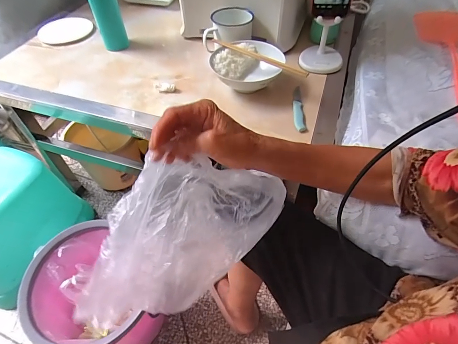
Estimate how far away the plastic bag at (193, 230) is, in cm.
37.8
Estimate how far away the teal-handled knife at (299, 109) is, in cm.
58.6
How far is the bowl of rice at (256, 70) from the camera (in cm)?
61.7
